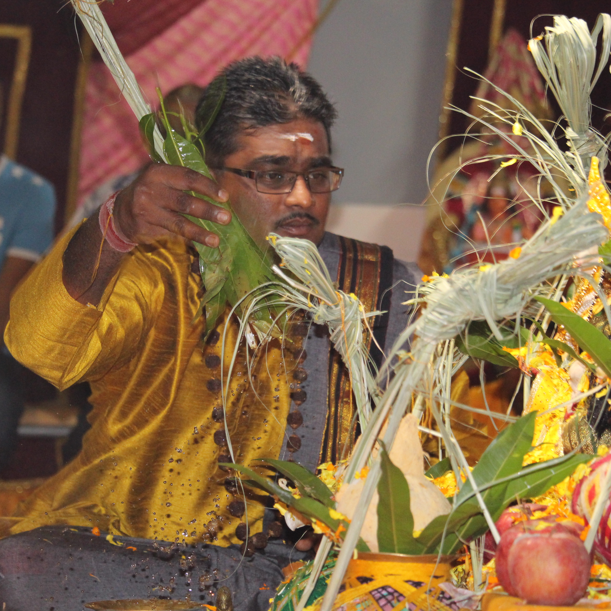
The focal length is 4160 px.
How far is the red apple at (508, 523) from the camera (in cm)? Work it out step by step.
Endpoints: (483, 562), (546, 505)
Actual size ~ 9.9 cm
Size in the image = sqrt((546 - 483)**2 + (562 - 505)**2) = 85 px
Depth = focal length * actual size / size in the image = 4160 * 9.9 / 85 = 484.5 cm
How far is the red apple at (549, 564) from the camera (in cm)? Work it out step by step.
Endpoints: (507, 567), (590, 567)
Actual size ~ 8.6 cm
Size in the image = 590 - 507 = 83 px
Depth = focal length * actual size / size in the image = 4160 * 8.6 / 83 = 431.0 cm
